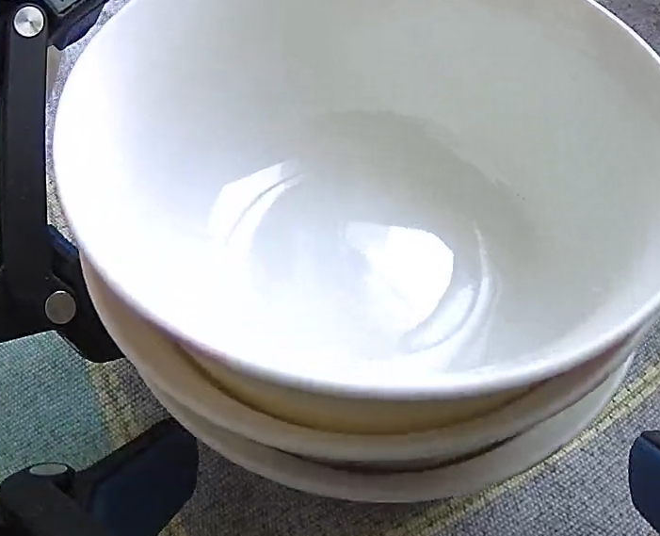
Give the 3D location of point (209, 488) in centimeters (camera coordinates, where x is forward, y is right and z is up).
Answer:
(16.5, -3.0, -5.4)

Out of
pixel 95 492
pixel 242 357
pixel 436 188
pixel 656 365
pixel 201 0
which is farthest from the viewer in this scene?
pixel 656 365

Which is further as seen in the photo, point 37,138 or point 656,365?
point 656,365

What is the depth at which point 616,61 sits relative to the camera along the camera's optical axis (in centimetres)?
12.6

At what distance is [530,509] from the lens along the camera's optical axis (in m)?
0.16

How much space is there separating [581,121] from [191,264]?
0.08 meters

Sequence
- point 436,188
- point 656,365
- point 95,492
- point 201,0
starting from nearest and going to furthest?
point 95,492, point 201,0, point 436,188, point 656,365

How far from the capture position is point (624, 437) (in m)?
0.17

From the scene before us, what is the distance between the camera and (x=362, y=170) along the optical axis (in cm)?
15.5

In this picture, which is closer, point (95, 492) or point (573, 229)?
point (95, 492)

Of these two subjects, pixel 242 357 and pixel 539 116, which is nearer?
pixel 242 357

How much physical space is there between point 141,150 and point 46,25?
0.05 meters

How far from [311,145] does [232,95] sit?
2.2 cm

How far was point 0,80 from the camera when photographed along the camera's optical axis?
13.8 centimetres

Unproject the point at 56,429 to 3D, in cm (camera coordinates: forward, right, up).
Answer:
(17.5, -7.4, -4.3)

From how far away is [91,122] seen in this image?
111 millimetres

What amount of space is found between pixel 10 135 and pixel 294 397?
9.2 centimetres

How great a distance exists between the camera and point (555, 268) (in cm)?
13.5

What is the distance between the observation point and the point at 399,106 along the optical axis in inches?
6.09

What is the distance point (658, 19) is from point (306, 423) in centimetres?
27.2

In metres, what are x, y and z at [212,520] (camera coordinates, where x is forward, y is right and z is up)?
(0.160, -0.029, -0.060)

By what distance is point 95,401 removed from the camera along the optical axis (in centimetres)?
17.9

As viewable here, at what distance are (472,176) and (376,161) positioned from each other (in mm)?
22
